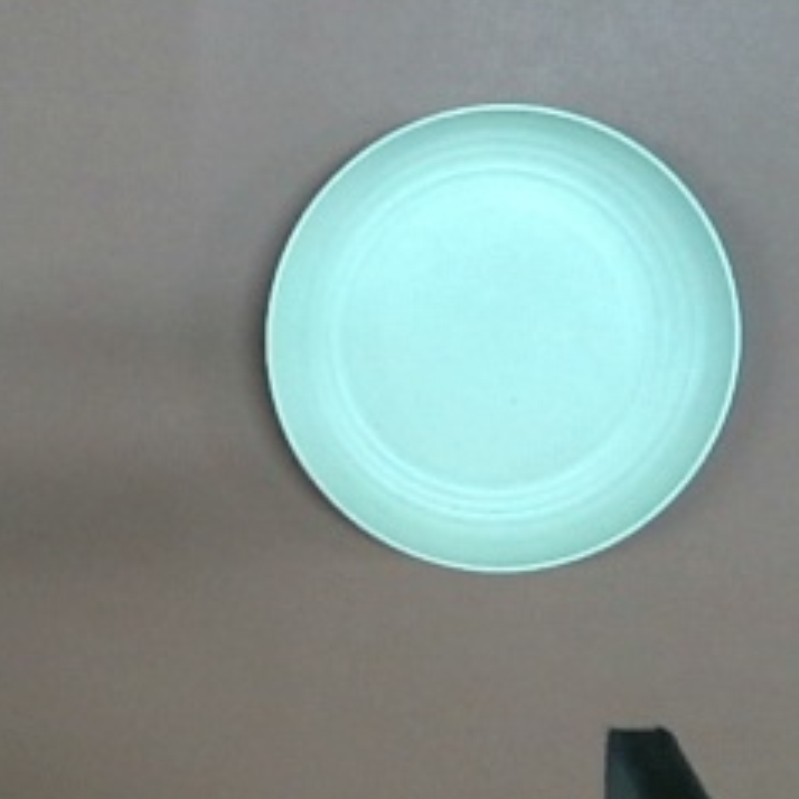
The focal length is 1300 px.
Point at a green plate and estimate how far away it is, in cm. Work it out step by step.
Pixel: (508, 313)
Opposite edges: (266, 337), (740, 337)
Size in pixels = 740 − 266 = 474 px
True size ≈ 22.5 cm
Depth = focal length × true size ÷ size in pixels = 1300 × 22.5 ÷ 474 = 61.7 cm
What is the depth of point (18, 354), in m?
0.65
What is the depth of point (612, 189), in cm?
62.2
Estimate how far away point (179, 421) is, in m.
0.65
